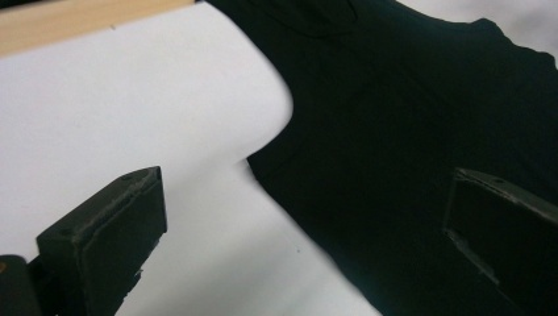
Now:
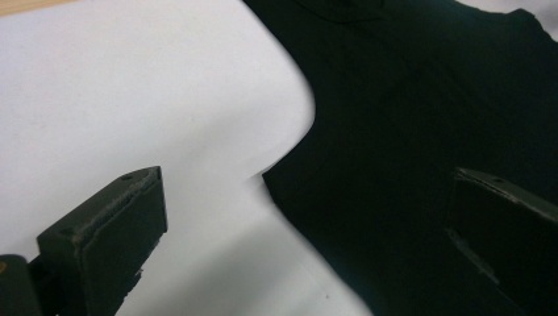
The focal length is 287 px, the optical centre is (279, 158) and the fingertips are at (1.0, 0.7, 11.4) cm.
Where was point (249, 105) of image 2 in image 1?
[237, 106]
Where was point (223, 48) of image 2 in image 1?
[216, 61]
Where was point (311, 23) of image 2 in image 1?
[291, 38]
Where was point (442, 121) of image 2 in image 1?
[403, 115]
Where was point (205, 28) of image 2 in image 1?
[202, 46]
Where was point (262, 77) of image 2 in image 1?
[249, 83]
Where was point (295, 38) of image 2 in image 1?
[278, 51]
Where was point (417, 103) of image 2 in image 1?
[382, 101]
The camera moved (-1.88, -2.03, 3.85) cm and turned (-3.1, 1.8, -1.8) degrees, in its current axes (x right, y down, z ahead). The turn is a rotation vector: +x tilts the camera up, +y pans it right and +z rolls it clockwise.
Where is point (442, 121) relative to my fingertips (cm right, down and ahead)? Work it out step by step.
In image 1: (403, 115)
Lens distortion: small
Without the rotation = (403, 115) rotated by (3.1, -1.8, 1.8) degrees = (395, 103)
Disparity in x = 395 - 442 = -47 px
Pixels from centre = 395 - 279 = 116 px
Depth = (focal length * move right - pixels from centre * move ahead) / disparity = (287 * (-1.88) - 116 * 3.85) / (-47) = (-539.56 - 446.6) / (-47) = -986.16 / (-47) = 21.0 cm
Right of the camera: about 12.1 cm
Down from the camera: about -2.7 cm
Offset = (right, down, depth) - fingertips = (12.1, -2.7, 21.0) - (1.0, 0.7, 11.4) = (11.1, -3.4, 9.6) cm
If I closed now, would that point be between the fingertips? no
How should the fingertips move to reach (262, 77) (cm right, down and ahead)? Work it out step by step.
In image 1: (249, 83)
Lens distortion: small
Without the rotation = (249, 83) rotated by (3.1, -1.8, 1.8) degrees = (242, 65)
Disparity in x = 242 - 262 = -20 px
Pixels from centre = 242 - 279 = -37 px
Depth = (focal length * move right - pixels from centre * move ahead) / disparity = (287 * (-1.88) - (-37) * 3.85) / (-20) = (-539.56 - (-142.45)) / (-20) = -397.11 / (-20) = 19.9 cm
Right of the camera = (x - centre x) * depth / focal length = (262 - 279) * 19.9 / 287 = -1.2 cm
Down from the camera = (y - centre y) * depth / focal length = (77 - 158) * 19.9 / 287 = -5.6 cm
Offset = (right, down, depth) - fingertips = (-1.2, -5.6, 19.9) - (1.0, 0.7, 11.4) = (-2.2, -6.3, 8.5) cm
If I closed now, would that point be between the fingertips? no
